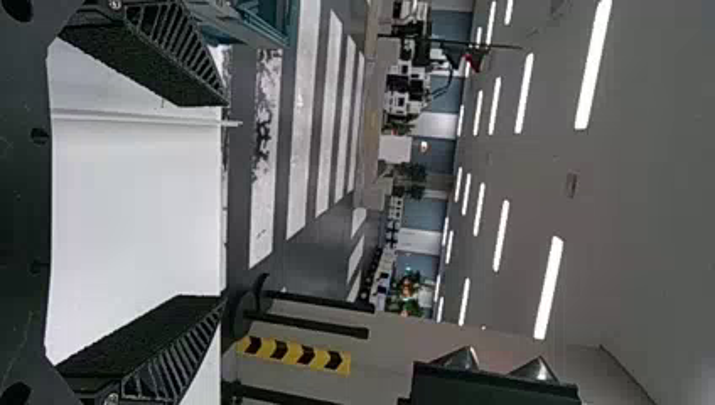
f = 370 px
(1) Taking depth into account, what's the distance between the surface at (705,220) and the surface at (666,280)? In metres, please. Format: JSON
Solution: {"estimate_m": 0.45}
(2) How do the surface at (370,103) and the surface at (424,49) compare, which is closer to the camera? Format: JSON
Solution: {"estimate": "surface at (370,103)"}
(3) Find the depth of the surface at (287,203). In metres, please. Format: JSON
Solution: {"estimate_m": 3.18}
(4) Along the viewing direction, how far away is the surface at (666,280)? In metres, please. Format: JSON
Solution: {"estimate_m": 2.26}
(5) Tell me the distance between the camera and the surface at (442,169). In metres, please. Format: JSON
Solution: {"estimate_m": 12.47}
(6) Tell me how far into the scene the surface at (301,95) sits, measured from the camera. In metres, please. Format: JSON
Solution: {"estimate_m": 3.17}
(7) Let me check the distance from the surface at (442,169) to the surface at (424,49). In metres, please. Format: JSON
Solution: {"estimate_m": 4.49}
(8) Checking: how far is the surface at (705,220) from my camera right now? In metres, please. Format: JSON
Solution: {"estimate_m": 2.03}
